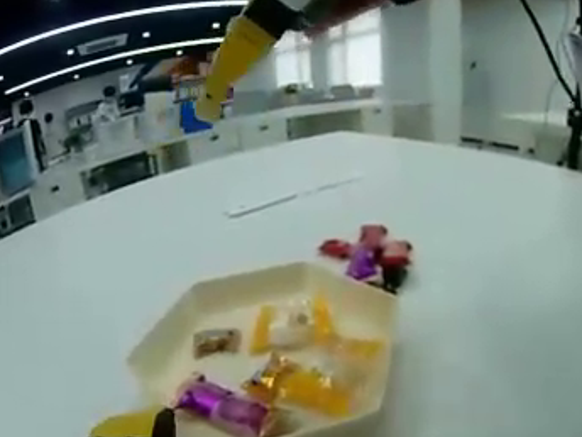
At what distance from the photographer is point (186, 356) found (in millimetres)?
283

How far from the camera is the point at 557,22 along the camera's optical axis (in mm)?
3112

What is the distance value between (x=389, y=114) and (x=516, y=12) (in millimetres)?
2679

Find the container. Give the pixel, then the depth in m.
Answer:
(251, 365), 0.264 m

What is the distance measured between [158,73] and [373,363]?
7.129 metres

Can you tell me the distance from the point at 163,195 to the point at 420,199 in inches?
23.87

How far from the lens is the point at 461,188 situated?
61.8 centimetres

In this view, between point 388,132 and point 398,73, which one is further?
point 398,73

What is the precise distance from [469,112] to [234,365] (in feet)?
17.394

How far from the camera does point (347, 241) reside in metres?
0.462

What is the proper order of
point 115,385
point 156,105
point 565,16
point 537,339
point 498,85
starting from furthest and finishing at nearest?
1. point 498,85
2. point 565,16
3. point 156,105
4. point 115,385
5. point 537,339

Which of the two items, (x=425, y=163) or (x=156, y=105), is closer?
(x=425, y=163)

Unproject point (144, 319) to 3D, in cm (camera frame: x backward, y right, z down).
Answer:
(-35.5, -16.4, 10.1)

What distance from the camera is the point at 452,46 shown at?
3.915 meters

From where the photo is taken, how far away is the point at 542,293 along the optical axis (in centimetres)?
28.6

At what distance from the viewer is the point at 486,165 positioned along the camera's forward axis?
783 millimetres

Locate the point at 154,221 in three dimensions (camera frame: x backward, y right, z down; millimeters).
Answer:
(-675, -272, -1)

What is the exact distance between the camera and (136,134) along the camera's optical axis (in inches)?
92.81
